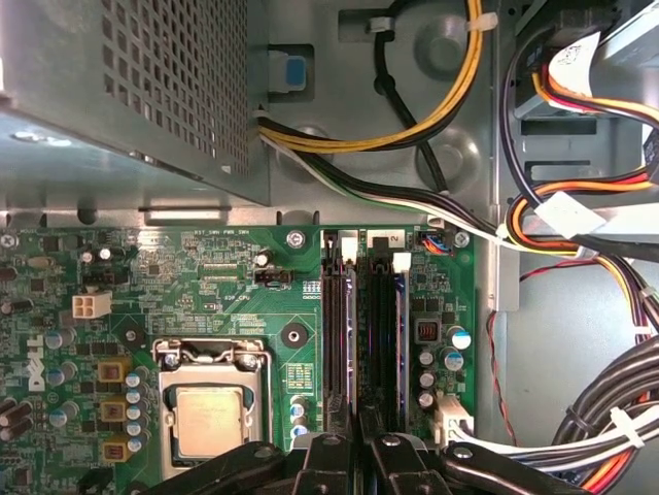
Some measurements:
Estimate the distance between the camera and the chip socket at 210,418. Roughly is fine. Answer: 7 inches.
